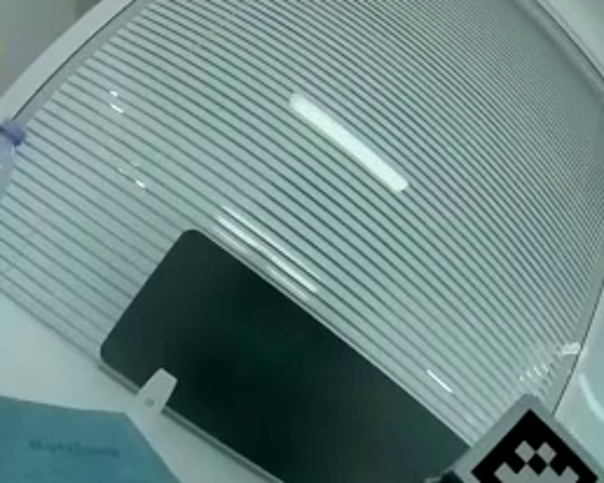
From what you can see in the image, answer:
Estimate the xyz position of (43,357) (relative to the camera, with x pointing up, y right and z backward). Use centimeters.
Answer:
(-11.2, -28.5, -31.1)

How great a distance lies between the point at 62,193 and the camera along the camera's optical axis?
0.515 metres

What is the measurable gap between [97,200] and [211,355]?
12.45 inches

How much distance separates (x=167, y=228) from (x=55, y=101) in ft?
1.064

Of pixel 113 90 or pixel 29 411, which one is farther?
pixel 113 90

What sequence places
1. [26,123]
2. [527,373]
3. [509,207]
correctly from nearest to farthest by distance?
[26,123], [527,373], [509,207]

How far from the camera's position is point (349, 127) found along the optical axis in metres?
0.706

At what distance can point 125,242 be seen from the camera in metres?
0.524

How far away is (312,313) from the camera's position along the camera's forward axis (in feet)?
1.931

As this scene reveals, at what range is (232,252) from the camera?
57.5cm

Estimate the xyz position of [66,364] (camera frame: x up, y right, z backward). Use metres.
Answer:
(-0.133, -0.282, -0.347)

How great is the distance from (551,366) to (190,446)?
81.0cm

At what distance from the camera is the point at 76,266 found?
489 millimetres

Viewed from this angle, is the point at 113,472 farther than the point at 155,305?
No

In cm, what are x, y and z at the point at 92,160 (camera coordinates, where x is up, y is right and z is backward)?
(15.3, -33.7, -54.7)

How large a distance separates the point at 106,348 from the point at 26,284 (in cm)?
18.6

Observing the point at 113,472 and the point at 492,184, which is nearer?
the point at 113,472

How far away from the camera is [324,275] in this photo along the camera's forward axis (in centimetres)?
61.1

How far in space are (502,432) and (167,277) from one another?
1.440 feet

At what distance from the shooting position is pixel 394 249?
0.666 metres

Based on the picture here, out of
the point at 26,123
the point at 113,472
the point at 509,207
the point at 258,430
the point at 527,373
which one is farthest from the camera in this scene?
the point at 509,207

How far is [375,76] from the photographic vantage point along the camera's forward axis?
2.511 feet

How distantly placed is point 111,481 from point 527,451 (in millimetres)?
228
